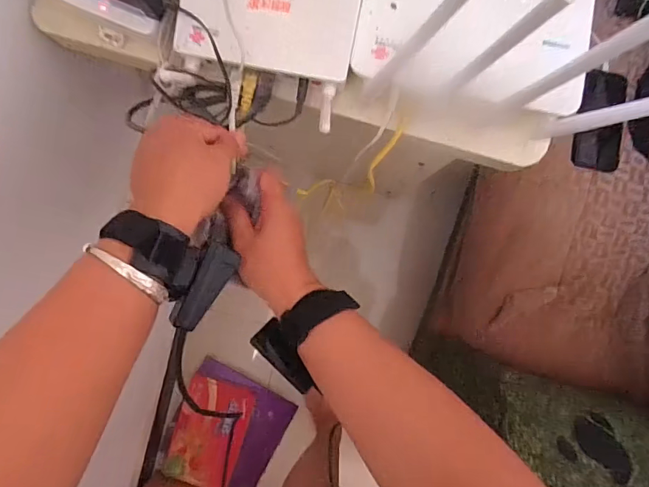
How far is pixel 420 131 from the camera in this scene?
38.7 cm

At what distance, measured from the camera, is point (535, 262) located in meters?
0.701

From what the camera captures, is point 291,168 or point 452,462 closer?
point 452,462

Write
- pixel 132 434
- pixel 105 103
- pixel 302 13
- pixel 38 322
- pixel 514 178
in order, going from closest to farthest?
pixel 38 322 → pixel 302 13 → pixel 105 103 → pixel 514 178 → pixel 132 434

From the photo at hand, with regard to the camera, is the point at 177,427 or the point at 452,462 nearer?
the point at 452,462

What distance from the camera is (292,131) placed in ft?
2.034

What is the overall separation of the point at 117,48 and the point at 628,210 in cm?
79.7

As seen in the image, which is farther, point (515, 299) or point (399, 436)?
point (515, 299)

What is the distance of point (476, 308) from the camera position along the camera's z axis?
0.726 metres

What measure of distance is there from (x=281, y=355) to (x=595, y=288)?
616 mm

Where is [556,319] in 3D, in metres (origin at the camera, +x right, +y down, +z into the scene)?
(0.380, 0.125, 0.700)

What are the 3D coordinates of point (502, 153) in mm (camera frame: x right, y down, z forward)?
(164, -83, 394)

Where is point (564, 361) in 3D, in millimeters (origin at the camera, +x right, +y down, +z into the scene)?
(392, 192, 698)

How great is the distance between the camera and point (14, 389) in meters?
0.229

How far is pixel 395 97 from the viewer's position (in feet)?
1.219

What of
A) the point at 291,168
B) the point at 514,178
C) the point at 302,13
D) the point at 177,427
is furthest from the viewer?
the point at 177,427

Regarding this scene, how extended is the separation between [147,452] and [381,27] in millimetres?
1088

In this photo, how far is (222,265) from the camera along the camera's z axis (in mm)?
327

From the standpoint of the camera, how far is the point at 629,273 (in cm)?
73.5

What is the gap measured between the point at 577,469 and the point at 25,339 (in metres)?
0.596

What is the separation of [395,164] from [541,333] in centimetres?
49.8

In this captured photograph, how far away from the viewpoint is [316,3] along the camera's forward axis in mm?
358

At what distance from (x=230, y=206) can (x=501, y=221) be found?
0.502 metres
